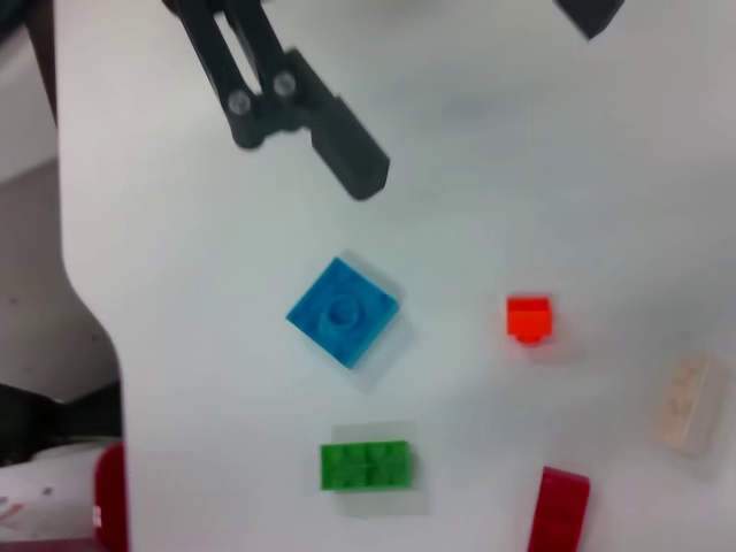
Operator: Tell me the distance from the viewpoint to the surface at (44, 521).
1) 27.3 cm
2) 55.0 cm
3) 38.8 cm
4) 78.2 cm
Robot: 4
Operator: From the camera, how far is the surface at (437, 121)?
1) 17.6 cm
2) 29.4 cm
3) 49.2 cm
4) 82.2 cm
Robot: 2
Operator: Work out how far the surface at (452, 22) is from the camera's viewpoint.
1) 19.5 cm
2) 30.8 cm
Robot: 2
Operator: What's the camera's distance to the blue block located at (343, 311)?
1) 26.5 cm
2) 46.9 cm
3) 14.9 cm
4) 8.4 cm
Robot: 1
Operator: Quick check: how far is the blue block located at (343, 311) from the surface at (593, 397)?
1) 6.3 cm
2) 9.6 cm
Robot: 2
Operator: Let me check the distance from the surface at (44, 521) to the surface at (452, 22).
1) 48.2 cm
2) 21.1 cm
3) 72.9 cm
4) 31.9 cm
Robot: 3
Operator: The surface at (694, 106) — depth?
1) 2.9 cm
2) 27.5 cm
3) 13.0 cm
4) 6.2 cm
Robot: 2
